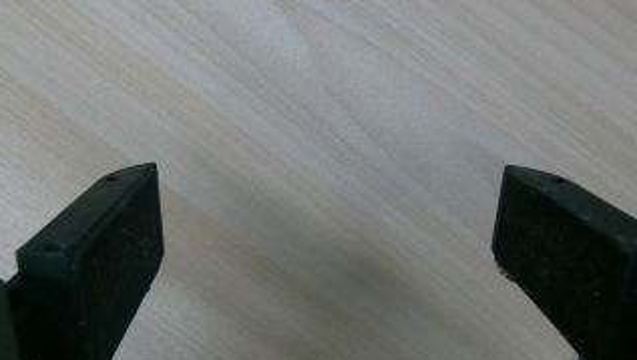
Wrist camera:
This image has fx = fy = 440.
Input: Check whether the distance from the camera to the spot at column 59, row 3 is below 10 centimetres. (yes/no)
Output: no
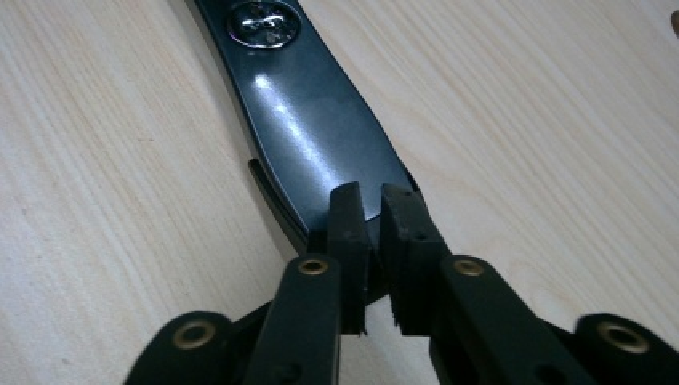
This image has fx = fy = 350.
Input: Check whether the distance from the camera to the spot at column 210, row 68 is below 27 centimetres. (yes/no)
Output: yes
